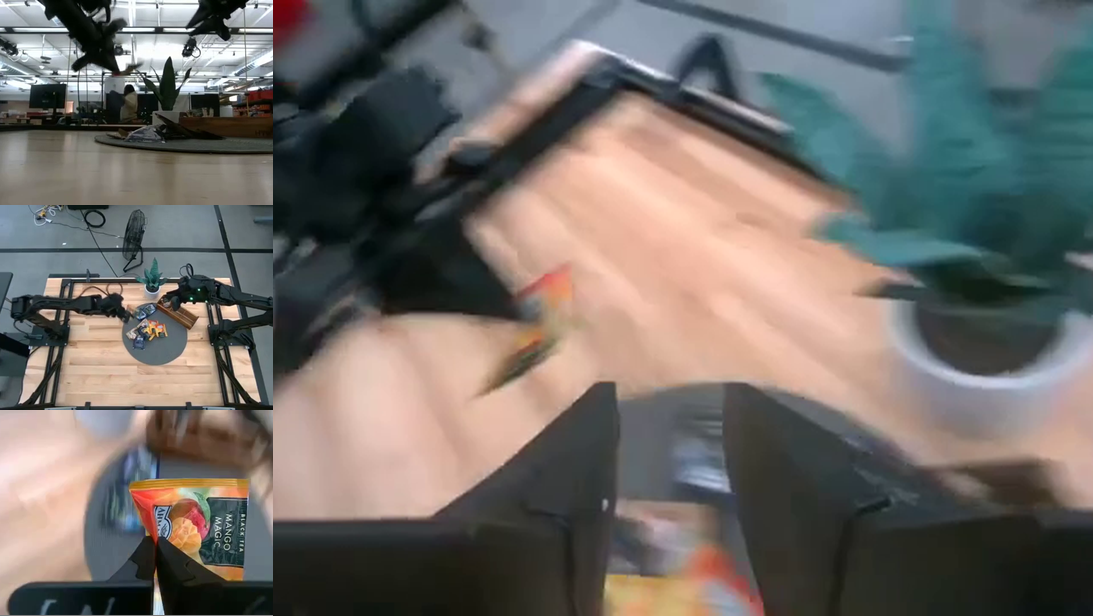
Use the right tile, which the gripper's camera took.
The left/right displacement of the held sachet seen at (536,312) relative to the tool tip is 2 in to the left.
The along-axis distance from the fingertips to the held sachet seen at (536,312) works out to 8 in.
